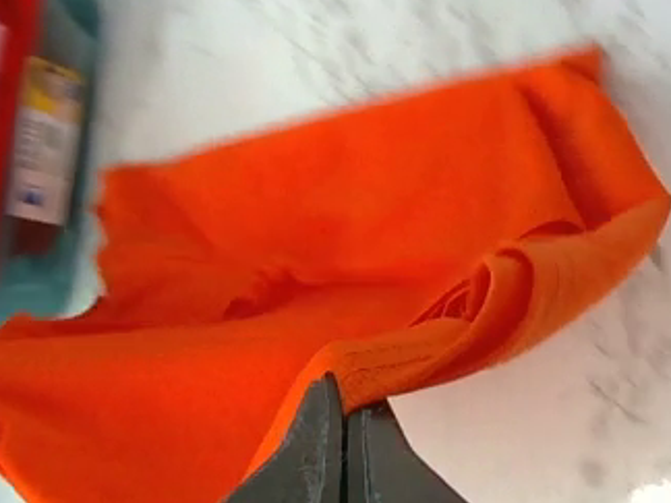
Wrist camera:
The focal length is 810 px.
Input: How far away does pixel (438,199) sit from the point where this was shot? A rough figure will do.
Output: 43 centimetres
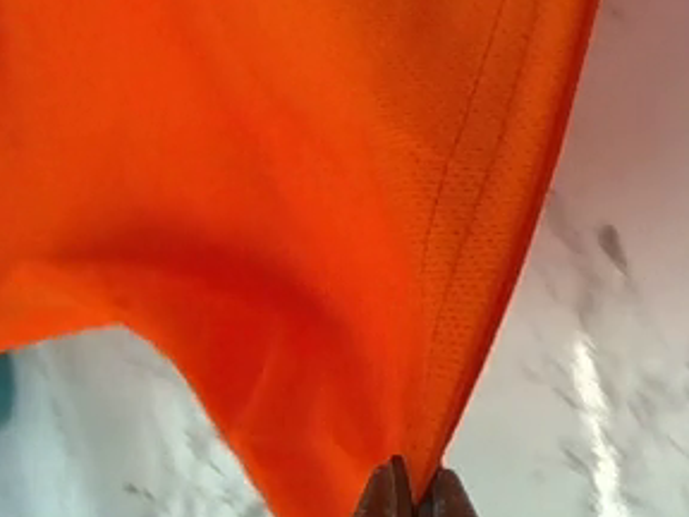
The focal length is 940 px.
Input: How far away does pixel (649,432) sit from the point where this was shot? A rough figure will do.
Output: 26 centimetres
